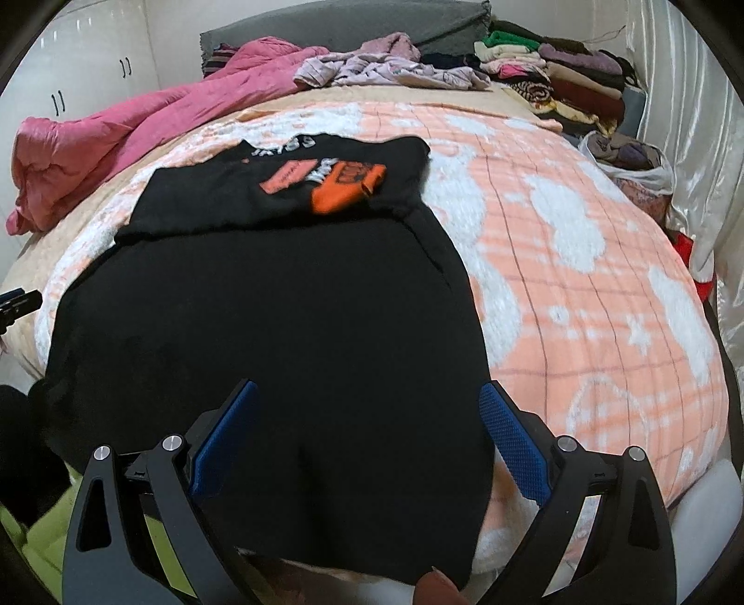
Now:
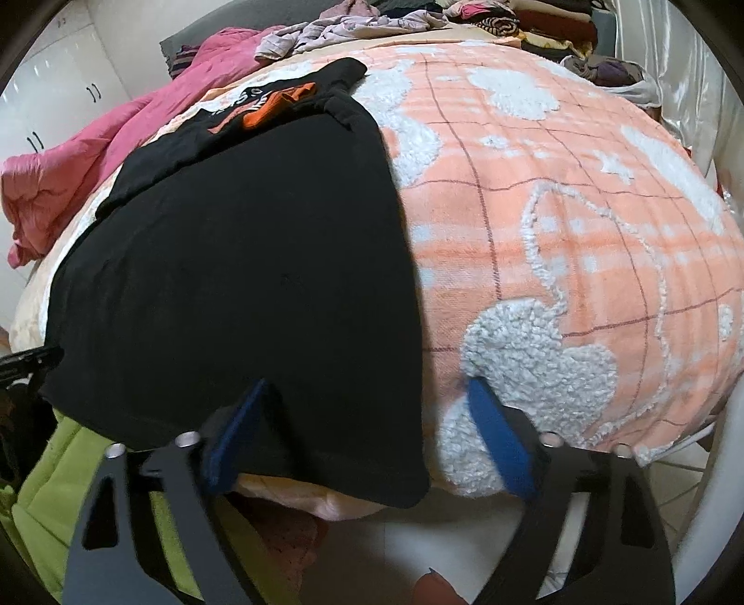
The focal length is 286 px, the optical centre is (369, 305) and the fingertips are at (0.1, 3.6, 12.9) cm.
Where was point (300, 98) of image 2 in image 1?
[374, 190]
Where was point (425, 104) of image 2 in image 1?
[502, 244]
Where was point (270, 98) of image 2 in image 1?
[335, 172]
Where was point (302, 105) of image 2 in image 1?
[379, 205]
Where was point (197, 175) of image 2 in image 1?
[253, 255]
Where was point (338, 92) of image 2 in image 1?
[418, 199]
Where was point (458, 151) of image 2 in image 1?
[534, 331]
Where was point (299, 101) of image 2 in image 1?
[375, 195]
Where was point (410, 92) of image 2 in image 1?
[486, 219]
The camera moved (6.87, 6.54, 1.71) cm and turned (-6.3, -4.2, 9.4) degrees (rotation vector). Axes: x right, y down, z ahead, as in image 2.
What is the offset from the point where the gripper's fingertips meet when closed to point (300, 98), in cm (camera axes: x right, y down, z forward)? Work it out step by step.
Same point in image 1: (374, 190)
Lens distortion: too large to triangulate
Estimated depth ~ 21.3 cm
Right of the camera ~ -6.6 cm
Down from the camera ~ -19.5 cm
From the fingertips = (right, down, depth) - fingertips = (-6.6, -19.5, 21.3) - (0.1, 3.6, 12.9) = (-6.7, -23.1, 8.4) cm
Between the fingers? no
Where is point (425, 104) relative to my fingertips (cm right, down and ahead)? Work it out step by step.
Same point in image 1: (502, 244)
Lens distortion: large, but it has little effect on this depth
Corrected for the turn = (502, 244) rotated by (6.3, 4.2, -9.4) degrees = (518, 183)
Disparity in x = 518 - 425 = 93 px
Pixels from centre = 518 - 369 = 149 px
Depth = (focal length * move right - pixels from centre * move ahead) / disparity = (286 * 6.87 - 149 * 1.71) / 93 = (1964.82 - 254.79) / 93 = 1710.03 / 93 = 18.4 cm
Right of the camera ~ 4.4 cm
Down from the camera ~ -16.0 cm
From the fingertips = (right, down, depth) - fingertips = (4.4, -16.0, 18.4) - (0.1, 3.6, 12.9) = (4.3, -19.6, 5.5) cm
Between the fingers? no
